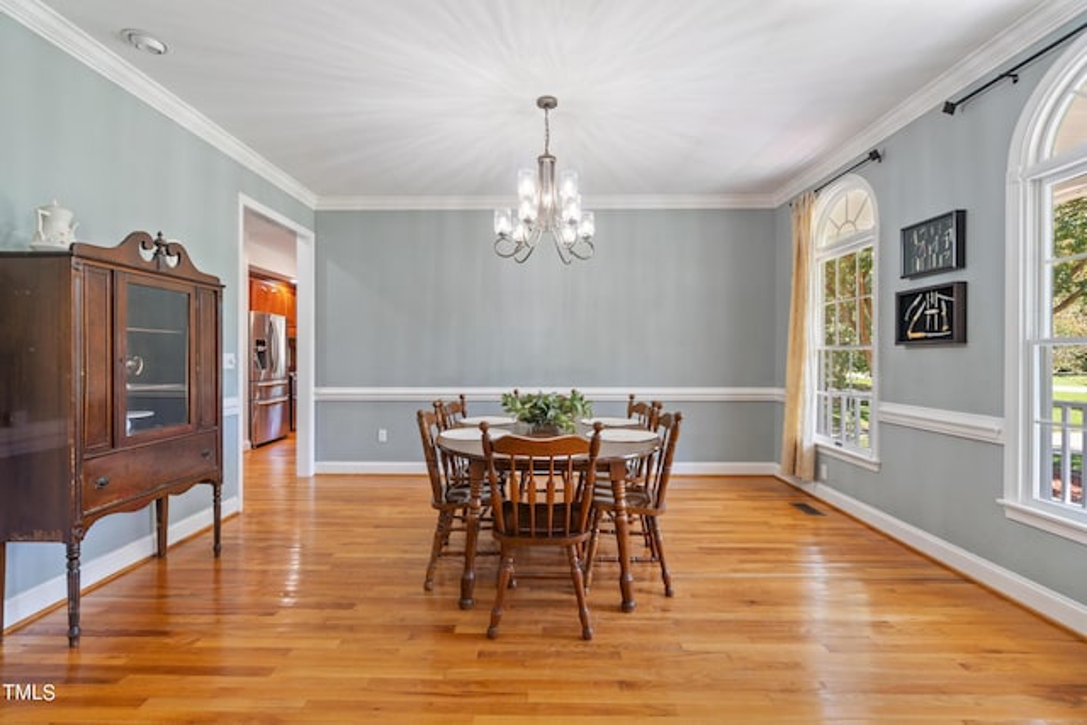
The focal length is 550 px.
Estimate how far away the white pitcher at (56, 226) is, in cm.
240.2
